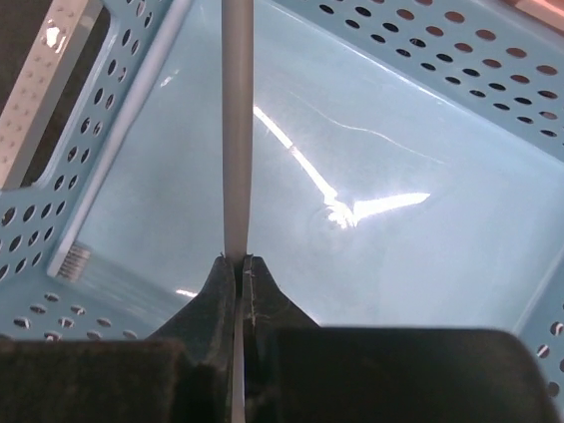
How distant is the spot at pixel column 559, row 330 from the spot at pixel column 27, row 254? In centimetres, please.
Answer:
28.3 centimetres
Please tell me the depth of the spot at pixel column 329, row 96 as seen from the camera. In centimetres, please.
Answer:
24.0 centimetres
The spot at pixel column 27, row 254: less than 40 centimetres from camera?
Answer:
yes
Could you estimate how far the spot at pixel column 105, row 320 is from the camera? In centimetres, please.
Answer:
22.2 centimetres
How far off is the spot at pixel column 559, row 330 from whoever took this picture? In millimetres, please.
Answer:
251 millimetres
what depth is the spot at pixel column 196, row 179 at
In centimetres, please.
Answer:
23.6 centimetres
